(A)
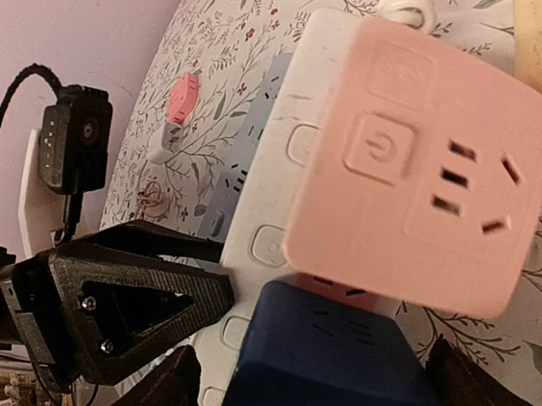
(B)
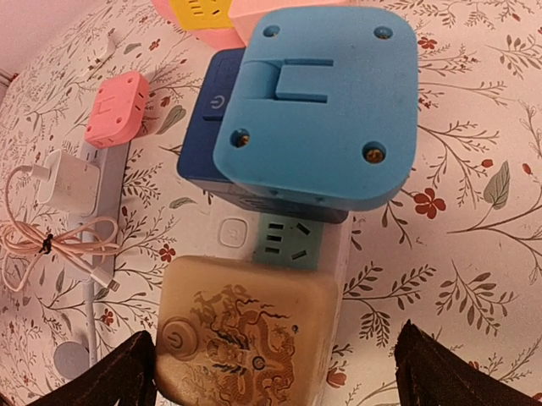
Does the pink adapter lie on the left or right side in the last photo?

left

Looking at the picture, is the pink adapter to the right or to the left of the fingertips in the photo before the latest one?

right

